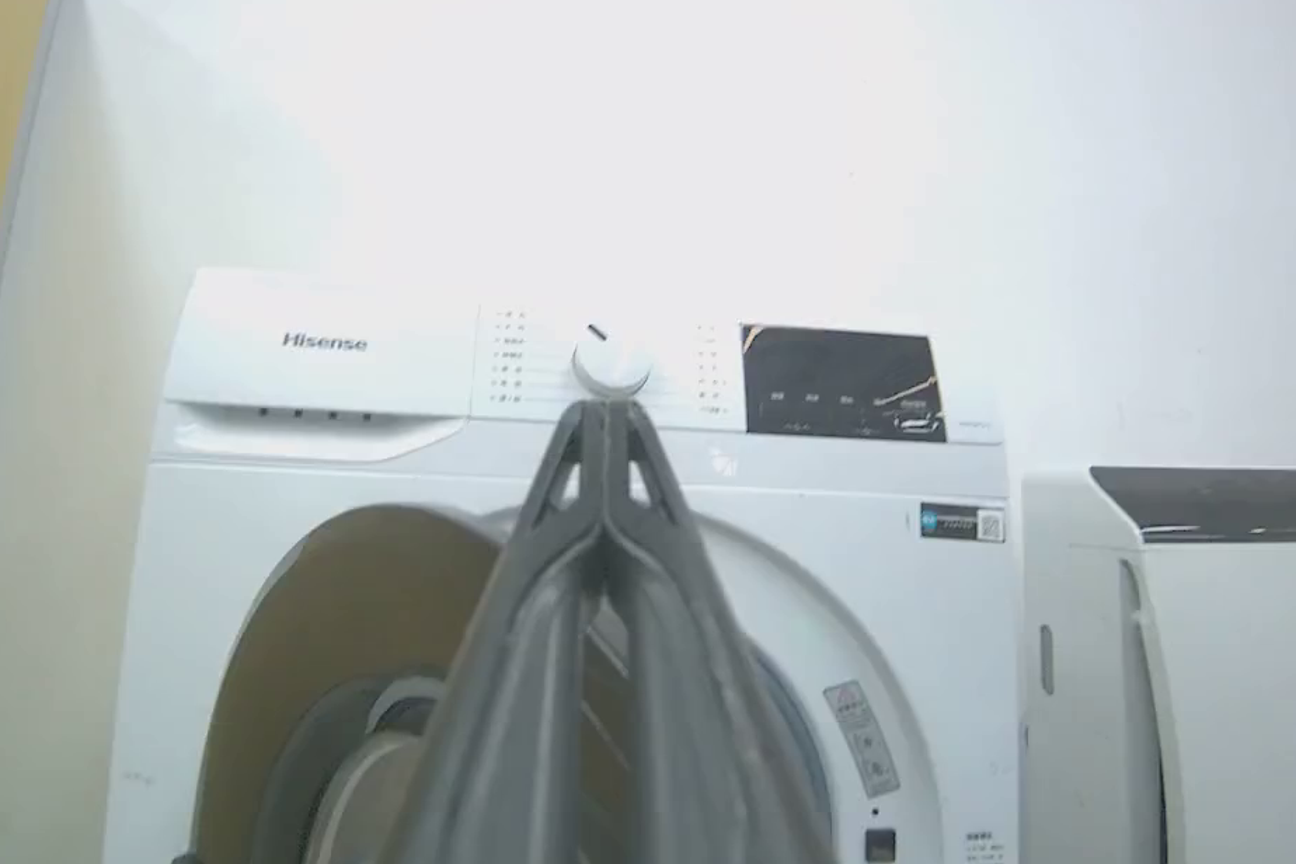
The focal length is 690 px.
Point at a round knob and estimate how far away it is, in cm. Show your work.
Pixel: (612, 369)
Endpoints: (576, 350), (644, 384)
Size in pixels = √((644 - 576)² + (384 - 350)²) = 76 px
Actual size ≈ 5.4 cm
Distance = focal length · actual size / size in pixels = 690 · 5.4 / 76 = 49.0 cm
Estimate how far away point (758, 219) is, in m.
0.97
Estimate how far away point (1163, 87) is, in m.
1.02
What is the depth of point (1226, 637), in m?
0.66
